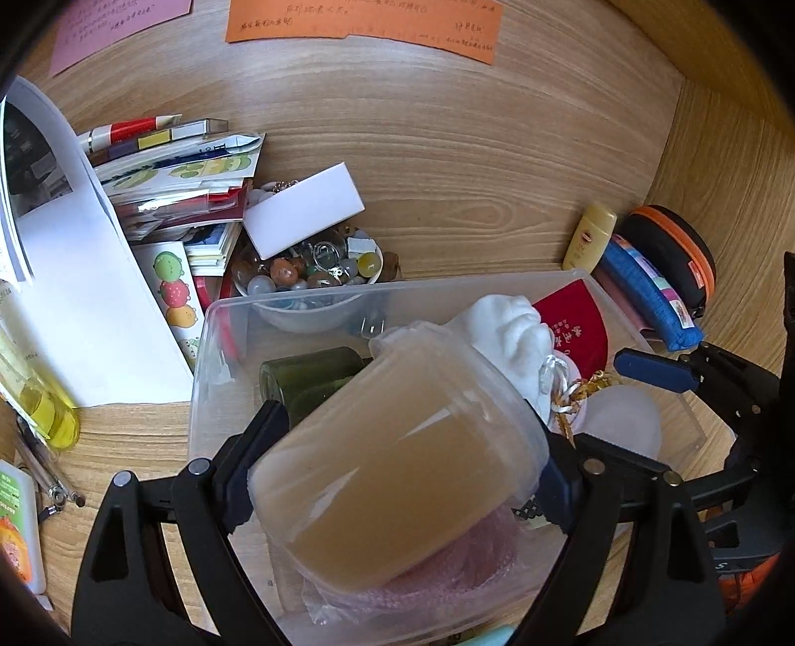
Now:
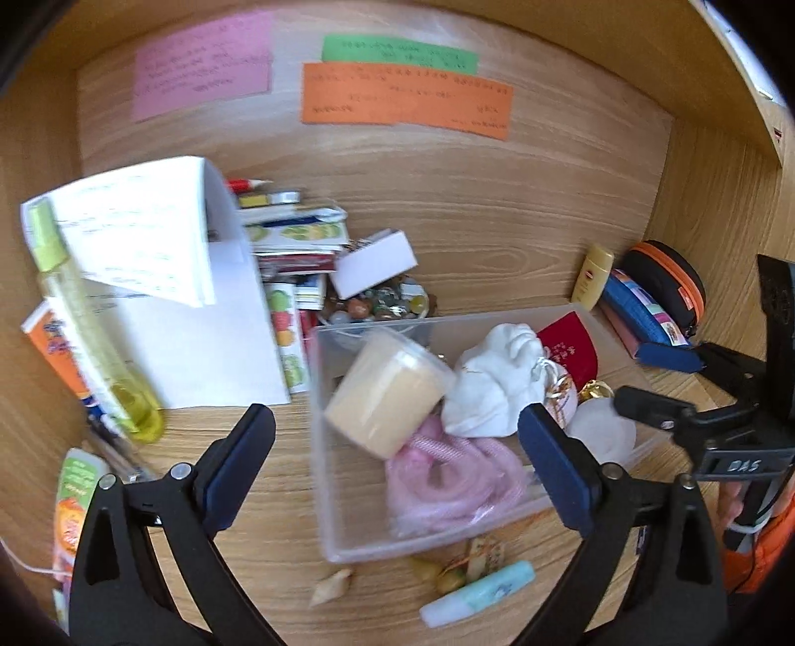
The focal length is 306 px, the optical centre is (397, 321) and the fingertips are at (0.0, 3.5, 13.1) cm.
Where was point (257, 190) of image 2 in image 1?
[163, 127]
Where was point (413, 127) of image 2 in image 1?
[369, 42]
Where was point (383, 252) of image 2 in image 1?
[317, 193]
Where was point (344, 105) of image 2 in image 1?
[280, 18]
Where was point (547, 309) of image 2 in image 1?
[541, 275]
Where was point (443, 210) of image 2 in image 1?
[408, 146]
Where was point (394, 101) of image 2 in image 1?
[345, 10]
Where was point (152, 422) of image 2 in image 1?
[67, 424]
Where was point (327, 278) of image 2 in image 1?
[240, 231]
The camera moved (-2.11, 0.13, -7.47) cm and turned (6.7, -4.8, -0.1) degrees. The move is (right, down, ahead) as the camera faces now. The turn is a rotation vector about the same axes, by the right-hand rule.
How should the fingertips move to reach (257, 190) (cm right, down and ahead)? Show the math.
In image 1: (163, 127)
Lens distortion: too large to triangulate
Depth ≈ 22.4 cm
Right of the camera ≈ -12.0 cm
Down from the camera ≈ -11.2 cm
Offset = (right, down, depth) - fingertips = (-12.0, -11.2, 22.4) - (0.0, 3.5, 13.1) = (-12.0, -14.7, 9.3) cm
Would closing now pinch that exact spot? no
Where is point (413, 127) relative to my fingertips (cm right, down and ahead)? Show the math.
In image 1: (369, 42)
Lens distortion: too large to triangulate
Depth ≈ 25.0 cm
Right of the camera ≈ 1.5 cm
Down from the camera ≈ -18.5 cm
Offset = (right, down, depth) - fingertips = (1.5, -18.5, 25.0) - (0.0, 3.5, 13.1) = (1.5, -22.0, 11.9) cm
Would closing now pinch that exact spot? no
